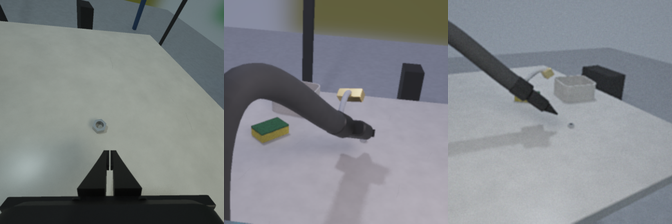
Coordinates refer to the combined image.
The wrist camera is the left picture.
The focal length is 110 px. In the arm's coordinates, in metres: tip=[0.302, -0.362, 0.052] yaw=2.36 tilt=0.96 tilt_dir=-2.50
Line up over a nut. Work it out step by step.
Nut: at (100, 123)
Spot straight below the gripper: (102, 160)
Offset right in the picture ≈ -0.006 m
Offset up in the picture ≈ 0.056 m
Picture right, in the arm's axes = (cos(yaw), sin(yaw)) = (cos(2.36), sin(2.36)) = (-0.710, 0.704)
Picture up, in the arm's axes = (-sin(yaw), cos(yaw)) = (-0.704, -0.710)
Move = offset right × picture right + offset up × picture up = -0.006 × (-0.710, 0.704) + 0.056 × (-0.704, -0.710) = (-0.035, -0.044) m
New position = tip + move = (0.302, -0.362) + (-0.035, -0.044) = (0.267, -0.406) m
Distance to move = √((-0.035)² + (-0.044)²) = 0.056 m
Lined up to begin with (within 0.02 m)? 0.056 ≥ 0.02, so no
